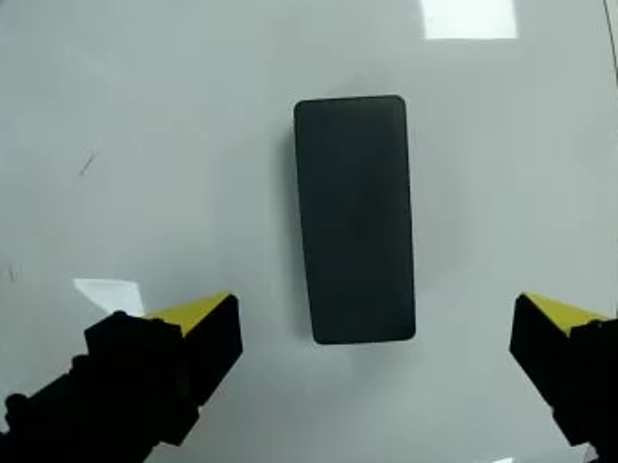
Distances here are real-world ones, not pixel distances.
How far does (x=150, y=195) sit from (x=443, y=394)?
212 millimetres

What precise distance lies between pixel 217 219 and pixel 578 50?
9.00 inches

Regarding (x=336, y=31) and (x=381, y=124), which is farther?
(x=336, y=31)

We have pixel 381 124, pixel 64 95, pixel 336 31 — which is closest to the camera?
pixel 381 124

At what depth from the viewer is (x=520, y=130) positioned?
17.8 cm

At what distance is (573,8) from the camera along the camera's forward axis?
0.511ft

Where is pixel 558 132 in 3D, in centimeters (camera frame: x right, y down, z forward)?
(13.8, -5.1, 17.5)

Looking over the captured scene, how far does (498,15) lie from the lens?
0.16 m

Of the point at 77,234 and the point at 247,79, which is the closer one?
the point at 247,79

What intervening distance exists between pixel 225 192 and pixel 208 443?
0.19 meters

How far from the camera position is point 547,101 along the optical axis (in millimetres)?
172

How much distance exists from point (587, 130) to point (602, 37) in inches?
2.41

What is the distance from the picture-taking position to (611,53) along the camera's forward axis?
159 millimetres

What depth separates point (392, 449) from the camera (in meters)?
0.23

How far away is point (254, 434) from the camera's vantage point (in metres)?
0.24

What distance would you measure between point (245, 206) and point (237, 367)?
10.1 centimetres

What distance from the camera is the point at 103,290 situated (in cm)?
22.6

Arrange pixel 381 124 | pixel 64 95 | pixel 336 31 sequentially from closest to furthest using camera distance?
1. pixel 381 124
2. pixel 336 31
3. pixel 64 95

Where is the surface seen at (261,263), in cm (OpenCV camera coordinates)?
(-2.6, 1.8, 20.9)

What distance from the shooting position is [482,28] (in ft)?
0.55

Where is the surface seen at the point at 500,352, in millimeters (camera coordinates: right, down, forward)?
(114, 80, 209)

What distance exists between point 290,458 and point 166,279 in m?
0.15

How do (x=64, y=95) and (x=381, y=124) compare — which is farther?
(x=64, y=95)
